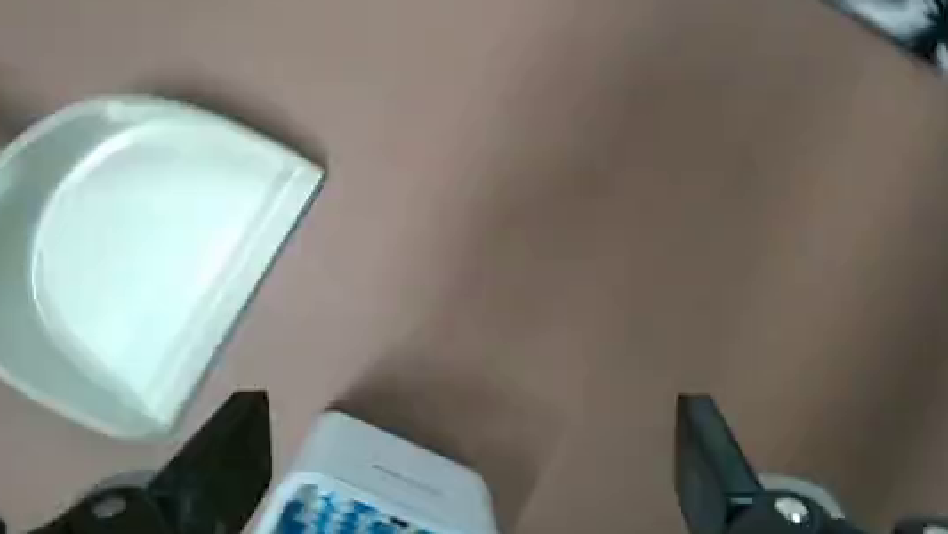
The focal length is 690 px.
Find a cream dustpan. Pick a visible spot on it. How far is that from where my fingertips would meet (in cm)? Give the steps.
Where the fingertips would meet: at (477, 404), depth ≈ 15.6 cm
Cream dustpan: at (121, 232), depth ≈ 49.6 cm
Ahead = object depth - fingertip depth = 49.6 - 15.6 = 34.0 cm
Right of the fingertips ≈ -27.5 cm
Down from the fingertips ≈ -1.3 cm
Straight-line distance = sqrt(ahead^2 + right^2 + down^2) = sqrt(34.0^2 + (-27.5)^2 + (-1.3)^2) = 43.7 cm
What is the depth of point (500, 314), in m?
0.533
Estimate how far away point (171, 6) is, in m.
0.496
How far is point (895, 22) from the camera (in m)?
0.566
